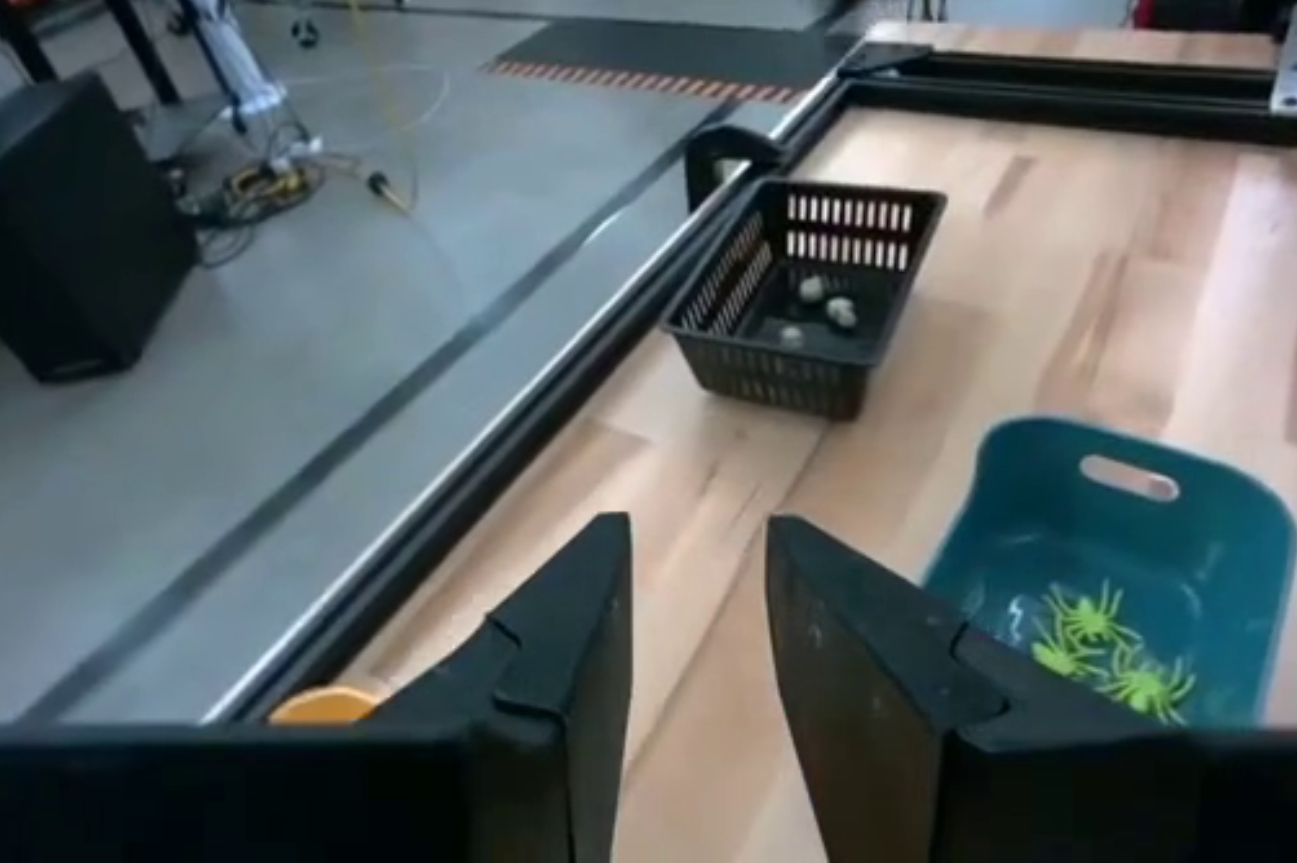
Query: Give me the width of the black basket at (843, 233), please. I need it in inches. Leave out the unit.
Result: 4.4
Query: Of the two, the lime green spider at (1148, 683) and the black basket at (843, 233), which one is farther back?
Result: black basket
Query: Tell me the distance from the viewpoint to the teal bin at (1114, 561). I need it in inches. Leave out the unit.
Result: 13.1
